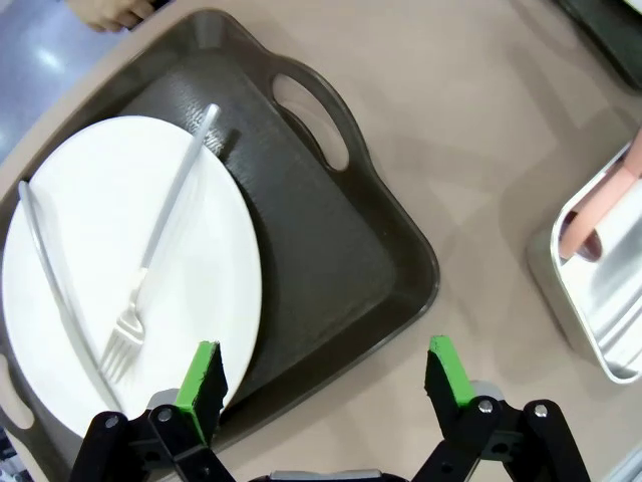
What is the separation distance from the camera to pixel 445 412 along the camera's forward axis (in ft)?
0.350

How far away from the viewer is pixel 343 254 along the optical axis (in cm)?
24.3

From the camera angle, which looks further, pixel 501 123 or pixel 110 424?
pixel 501 123

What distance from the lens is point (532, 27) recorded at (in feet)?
0.804

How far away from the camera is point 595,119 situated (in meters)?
0.232

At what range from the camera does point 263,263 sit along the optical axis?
248 mm

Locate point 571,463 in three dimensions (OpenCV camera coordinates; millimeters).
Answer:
(63, 54, 64)

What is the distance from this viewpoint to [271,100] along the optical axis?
260mm

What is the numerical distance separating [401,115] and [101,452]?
0.258 m

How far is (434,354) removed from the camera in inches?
4.77

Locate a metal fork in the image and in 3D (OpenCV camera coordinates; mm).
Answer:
(127, 326), at (-151, 63, 253)

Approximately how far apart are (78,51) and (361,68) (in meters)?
1.792

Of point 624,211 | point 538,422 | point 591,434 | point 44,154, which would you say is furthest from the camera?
point 44,154

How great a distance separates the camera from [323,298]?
0.792 ft

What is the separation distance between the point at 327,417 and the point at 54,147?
33.0 centimetres

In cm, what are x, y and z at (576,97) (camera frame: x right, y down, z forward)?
(21.6, -12.5, 23.5)

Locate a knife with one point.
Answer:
(66,312)

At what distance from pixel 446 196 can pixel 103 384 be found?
0.306 meters
